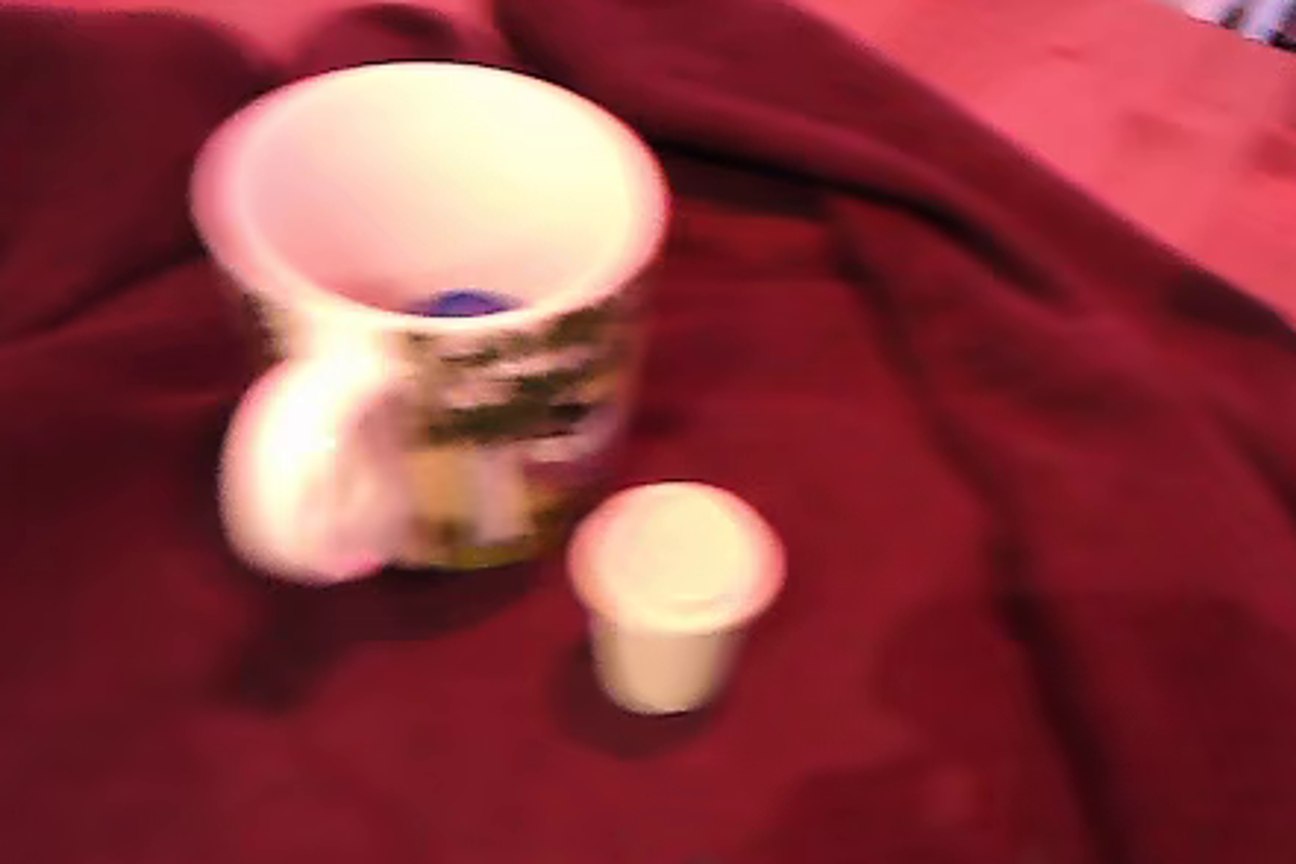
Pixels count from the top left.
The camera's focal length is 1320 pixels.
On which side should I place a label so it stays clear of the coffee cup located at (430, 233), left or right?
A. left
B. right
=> B. right
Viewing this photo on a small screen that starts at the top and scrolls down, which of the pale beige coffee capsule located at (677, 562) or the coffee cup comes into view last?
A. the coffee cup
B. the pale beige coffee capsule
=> B. the pale beige coffee capsule
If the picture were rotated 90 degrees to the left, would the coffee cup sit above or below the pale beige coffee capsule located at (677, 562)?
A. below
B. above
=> A. below
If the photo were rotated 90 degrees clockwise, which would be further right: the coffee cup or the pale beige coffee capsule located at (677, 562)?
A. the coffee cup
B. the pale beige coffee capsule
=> A. the coffee cup
